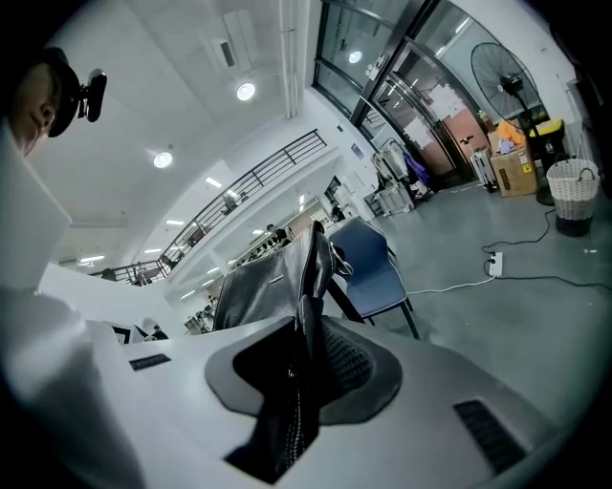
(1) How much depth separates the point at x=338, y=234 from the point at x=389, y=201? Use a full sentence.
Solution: Seen from the camera, the point at x=389, y=201 lies further off than the point at x=338, y=234 by about 6.9 feet.
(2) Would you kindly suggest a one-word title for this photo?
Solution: Workspace
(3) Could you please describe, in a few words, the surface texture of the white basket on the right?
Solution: Woven, like wicker
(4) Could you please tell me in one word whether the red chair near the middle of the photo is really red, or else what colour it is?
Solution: Blue
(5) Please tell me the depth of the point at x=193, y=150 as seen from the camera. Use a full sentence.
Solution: Looking through the camera, the point at x=193, y=150 is about 12.1 feet away.
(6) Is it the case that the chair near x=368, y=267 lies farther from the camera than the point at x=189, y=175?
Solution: No.
